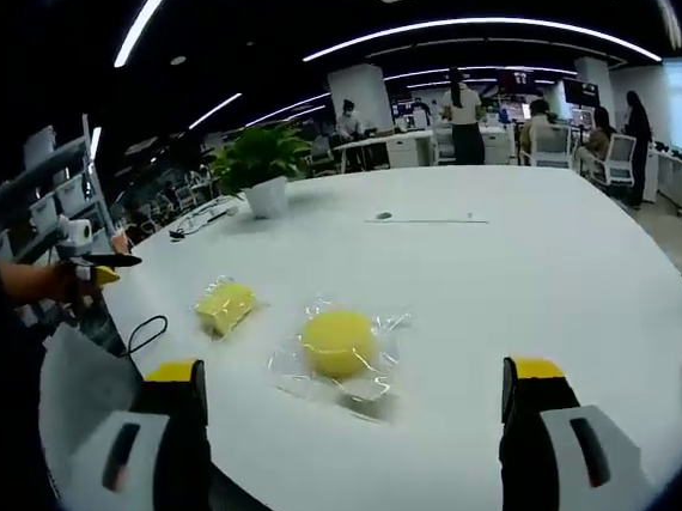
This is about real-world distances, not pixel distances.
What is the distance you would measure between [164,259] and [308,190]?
69.0 cm

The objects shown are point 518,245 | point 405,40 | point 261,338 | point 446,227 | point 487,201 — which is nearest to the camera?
point 261,338

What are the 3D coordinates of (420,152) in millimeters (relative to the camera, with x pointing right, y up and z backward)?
(1001, 1312, -2905)

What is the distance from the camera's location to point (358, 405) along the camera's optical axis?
0.707 ft

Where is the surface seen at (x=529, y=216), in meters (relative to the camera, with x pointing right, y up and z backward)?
(0.423, 0.089, -0.448)

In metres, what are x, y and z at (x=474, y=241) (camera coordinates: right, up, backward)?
(0.246, 0.026, -0.420)

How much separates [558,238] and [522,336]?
273mm

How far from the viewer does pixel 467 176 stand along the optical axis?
793 mm

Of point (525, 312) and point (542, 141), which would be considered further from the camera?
point (542, 141)

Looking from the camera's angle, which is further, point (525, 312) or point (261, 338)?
point (261, 338)

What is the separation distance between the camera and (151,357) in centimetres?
32.9

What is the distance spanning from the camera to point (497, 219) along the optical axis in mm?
468

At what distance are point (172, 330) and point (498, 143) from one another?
11.028ft

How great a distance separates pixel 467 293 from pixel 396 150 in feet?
9.941

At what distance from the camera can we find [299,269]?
48.2 cm

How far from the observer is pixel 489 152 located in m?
2.472

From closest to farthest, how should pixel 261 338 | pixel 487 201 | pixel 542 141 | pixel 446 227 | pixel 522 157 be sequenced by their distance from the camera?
pixel 261 338
pixel 446 227
pixel 487 201
pixel 542 141
pixel 522 157

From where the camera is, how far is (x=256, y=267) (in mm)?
539

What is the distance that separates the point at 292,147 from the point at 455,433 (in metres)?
0.861

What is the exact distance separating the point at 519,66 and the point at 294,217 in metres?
5.972

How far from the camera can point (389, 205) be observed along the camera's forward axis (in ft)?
2.246

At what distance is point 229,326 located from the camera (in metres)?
0.355

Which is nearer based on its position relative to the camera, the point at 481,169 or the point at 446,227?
the point at 446,227
